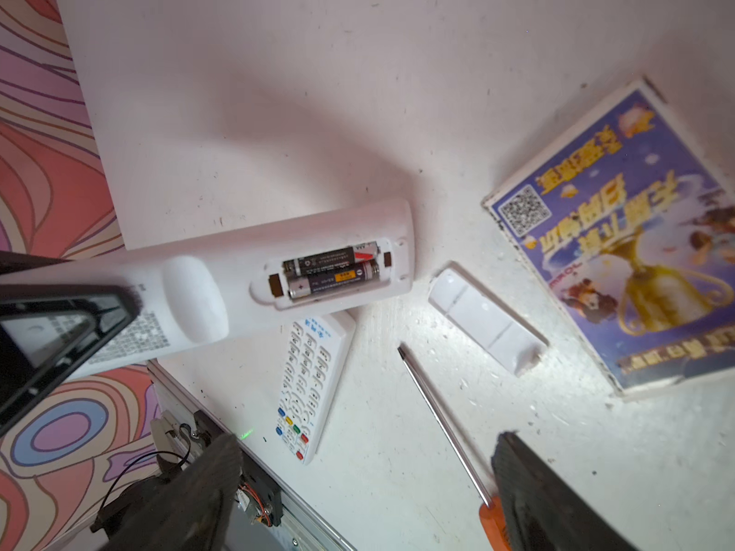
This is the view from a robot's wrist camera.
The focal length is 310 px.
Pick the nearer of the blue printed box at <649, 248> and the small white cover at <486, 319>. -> The blue printed box
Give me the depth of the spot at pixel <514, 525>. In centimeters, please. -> 8.4 centimeters
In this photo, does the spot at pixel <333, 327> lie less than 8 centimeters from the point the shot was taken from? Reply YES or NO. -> NO
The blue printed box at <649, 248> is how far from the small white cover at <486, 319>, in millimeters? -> 73 millimeters
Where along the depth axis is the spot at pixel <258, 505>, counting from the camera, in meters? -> 0.416 meters
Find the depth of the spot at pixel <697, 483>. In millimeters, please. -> 126 millimeters
